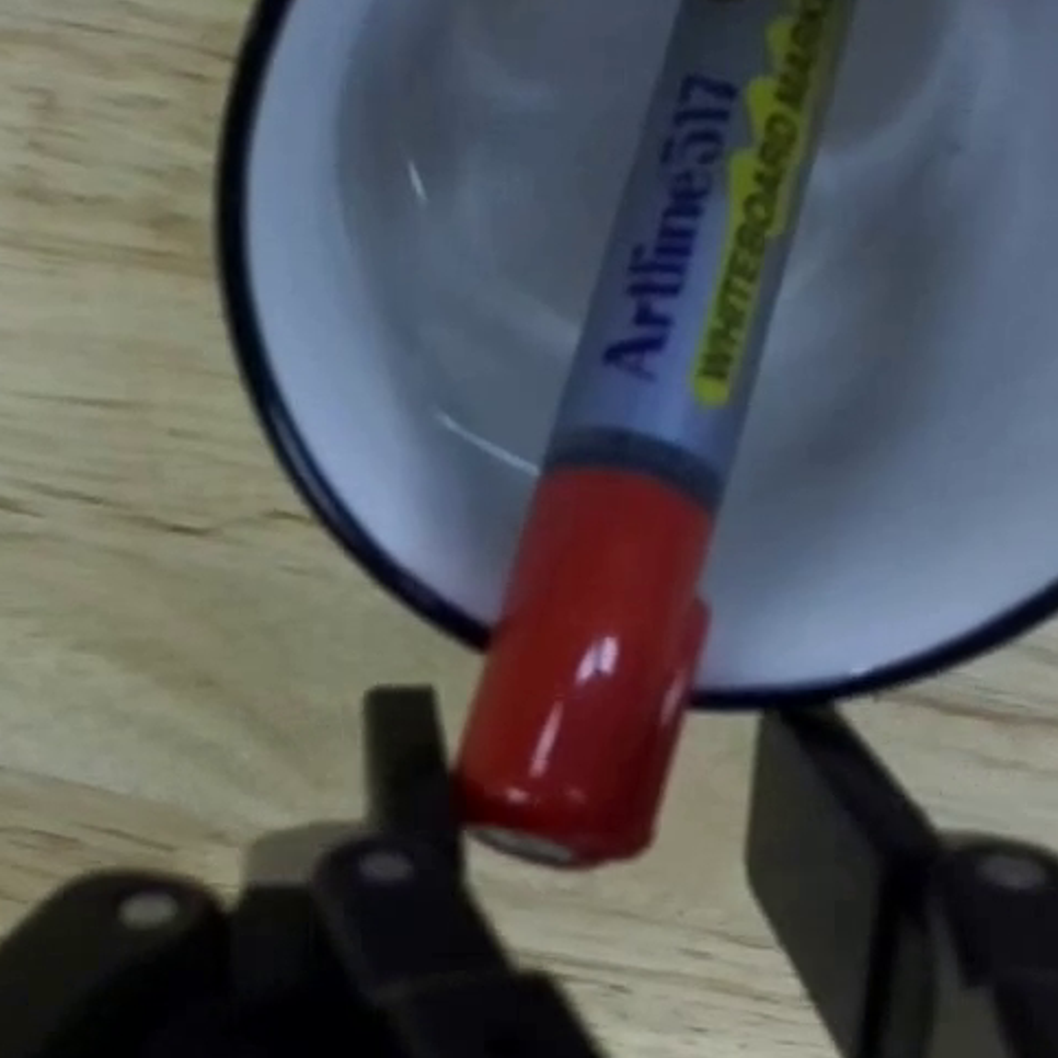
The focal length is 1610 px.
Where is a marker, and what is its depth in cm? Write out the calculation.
Location: (728, 209)
Opposite edges: (590, 304), (761, 350)
Span in pixels = sqrt((761 - 590)^2 + (350 - 304)^2) = 177 px
Physical span: about 1.7 cm
Depth = focal length * physical span / span in pixels = 1610 * 1.7 / 177 = 15.5 cm
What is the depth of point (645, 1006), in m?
0.296
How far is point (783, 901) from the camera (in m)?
0.163
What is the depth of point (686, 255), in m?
0.157
